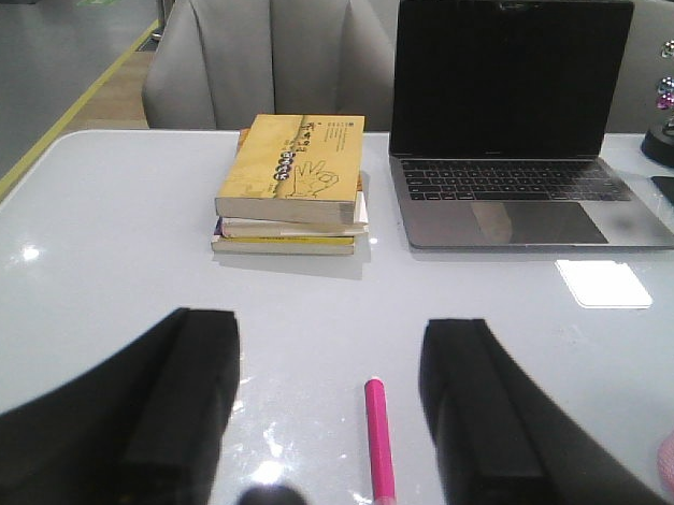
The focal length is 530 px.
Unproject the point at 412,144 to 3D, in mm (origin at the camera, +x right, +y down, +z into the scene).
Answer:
(105, -151, 732)

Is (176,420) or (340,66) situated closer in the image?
(176,420)

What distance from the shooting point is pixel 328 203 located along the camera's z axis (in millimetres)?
537

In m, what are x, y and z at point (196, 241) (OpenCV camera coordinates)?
(-0.156, -0.013, 0.585)

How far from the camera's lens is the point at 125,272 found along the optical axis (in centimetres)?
54.2

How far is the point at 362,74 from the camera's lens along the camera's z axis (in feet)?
3.25

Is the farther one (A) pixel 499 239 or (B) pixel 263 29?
(B) pixel 263 29

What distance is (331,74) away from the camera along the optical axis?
1031 millimetres

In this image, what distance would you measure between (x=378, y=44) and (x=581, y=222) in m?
0.55

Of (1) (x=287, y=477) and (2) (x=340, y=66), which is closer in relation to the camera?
(1) (x=287, y=477)

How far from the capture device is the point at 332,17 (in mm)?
989

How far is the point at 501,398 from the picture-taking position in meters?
0.09

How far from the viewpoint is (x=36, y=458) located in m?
0.06

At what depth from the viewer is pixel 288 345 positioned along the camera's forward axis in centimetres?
47.1

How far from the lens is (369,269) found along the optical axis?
1.821 feet

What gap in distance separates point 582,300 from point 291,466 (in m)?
0.33

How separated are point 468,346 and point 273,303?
16.58 inches

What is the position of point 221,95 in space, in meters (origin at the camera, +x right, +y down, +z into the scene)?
(-0.224, -0.307, 1.017)

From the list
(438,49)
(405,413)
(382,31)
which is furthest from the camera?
(382,31)

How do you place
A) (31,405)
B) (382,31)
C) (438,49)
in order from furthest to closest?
(382,31) > (438,49) > (31,405)

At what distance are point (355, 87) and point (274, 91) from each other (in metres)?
0.17

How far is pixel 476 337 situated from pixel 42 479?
0.243 ft

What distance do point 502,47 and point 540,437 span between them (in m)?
0.69
